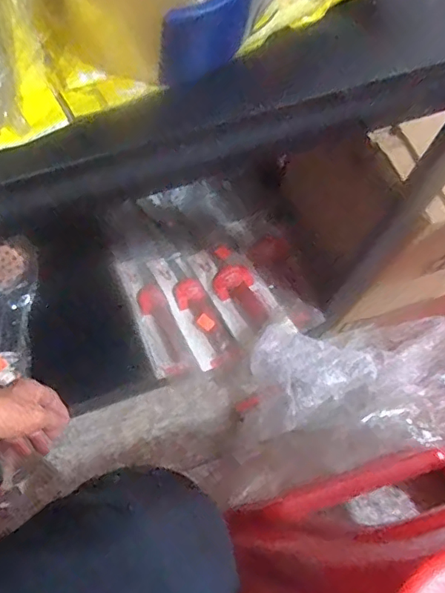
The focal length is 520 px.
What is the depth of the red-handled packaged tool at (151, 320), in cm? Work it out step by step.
Edges: (133, 261), (180, 376)
Real span across the view ≈ 18.9 cm
Span in pixels = √((180 − 133)² + (376 − 261)²) = 124 px
Depth = focal length × real span ÷ span in pixels = 520 × 18.9 ÷ 124 = 79.3 cm
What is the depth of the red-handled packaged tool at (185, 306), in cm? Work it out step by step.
Edges: (159, 258), (220, 363)
Real span across the view ≈ 18.3 cm
Span in pixels = √((220 − 159)² + (363 − 258)²) = 121 px
Depth = focal length × real span ÷ span in pixels = 520 × 18.3 ÷ 121 = 78.6 cm
